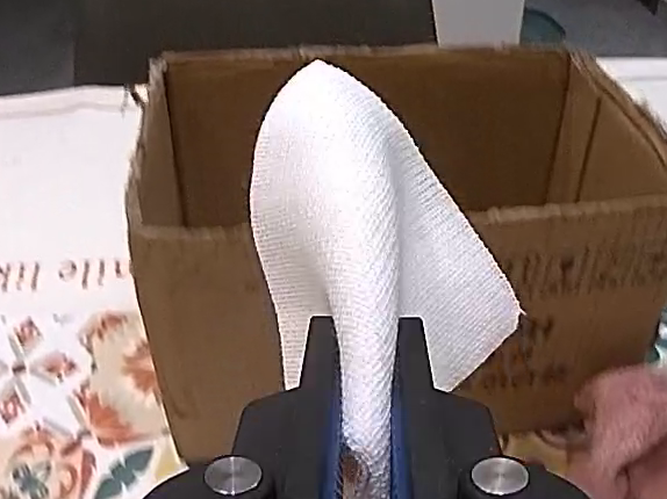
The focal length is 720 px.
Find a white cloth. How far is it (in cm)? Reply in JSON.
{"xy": [361, 240], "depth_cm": 12.7}
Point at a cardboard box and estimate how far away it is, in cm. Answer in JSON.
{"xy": [575, 261], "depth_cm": 27.4}
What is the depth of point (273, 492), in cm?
7.6
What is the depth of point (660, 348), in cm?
40.0
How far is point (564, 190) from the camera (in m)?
0.416
